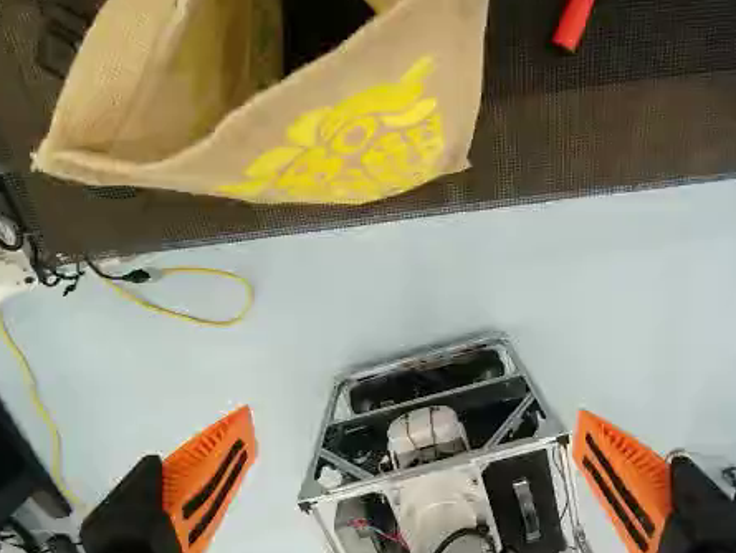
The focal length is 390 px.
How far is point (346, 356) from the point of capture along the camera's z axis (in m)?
1.258

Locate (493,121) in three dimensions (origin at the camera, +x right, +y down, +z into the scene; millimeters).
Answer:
(150, -180, 479)

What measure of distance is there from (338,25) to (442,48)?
293mm

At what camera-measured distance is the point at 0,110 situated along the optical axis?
20.71 inches

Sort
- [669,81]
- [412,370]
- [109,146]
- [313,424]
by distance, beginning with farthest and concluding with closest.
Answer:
[313,424], [412,370], [669,81], [109,146]

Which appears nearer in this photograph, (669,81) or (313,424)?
(669,81)

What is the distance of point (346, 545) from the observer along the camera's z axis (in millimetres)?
752

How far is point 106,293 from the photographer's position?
49.42 inches

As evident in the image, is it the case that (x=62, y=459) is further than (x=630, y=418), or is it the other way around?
(x=62, y=459)

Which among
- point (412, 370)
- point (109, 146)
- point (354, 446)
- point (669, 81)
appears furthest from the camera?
point (412, 370)

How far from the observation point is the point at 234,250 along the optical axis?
3.910 ft

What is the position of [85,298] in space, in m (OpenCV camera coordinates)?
(-0.826, 0.075, 1.264)

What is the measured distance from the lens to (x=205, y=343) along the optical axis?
1276mm

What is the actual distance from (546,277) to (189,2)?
3.738ft

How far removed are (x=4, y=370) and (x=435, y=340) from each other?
1.392 meters

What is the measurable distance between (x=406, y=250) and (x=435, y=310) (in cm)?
20.6

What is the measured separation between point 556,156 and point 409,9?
0.381 metres

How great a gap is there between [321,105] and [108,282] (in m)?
1.270

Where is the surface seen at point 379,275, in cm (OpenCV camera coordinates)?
(3.8, 0.2, 118.5)

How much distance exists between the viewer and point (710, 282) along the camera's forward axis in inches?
43.98

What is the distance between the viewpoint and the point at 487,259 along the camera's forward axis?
3.778 feet

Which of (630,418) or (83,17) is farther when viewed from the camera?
(630,418)

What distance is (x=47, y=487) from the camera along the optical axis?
1462mm
